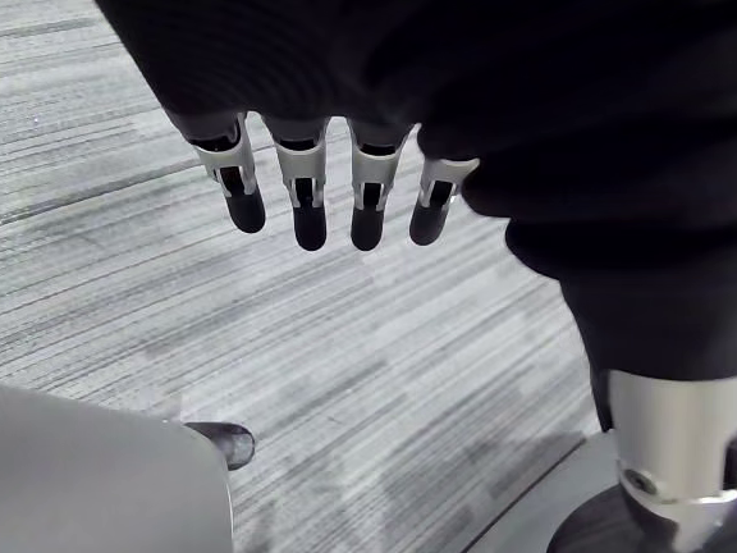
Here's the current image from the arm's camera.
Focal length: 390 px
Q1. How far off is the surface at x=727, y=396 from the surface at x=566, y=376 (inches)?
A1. approx. 30.9 in

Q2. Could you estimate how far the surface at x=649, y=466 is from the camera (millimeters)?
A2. approx. 89 mm

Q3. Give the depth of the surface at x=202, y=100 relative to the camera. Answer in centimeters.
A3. approx. 8.1 cm

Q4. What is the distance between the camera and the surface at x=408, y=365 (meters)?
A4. approx. 0.653 m

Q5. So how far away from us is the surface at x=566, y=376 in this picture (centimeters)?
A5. approx. 75.1 cm

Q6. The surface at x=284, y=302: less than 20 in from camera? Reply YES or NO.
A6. NO

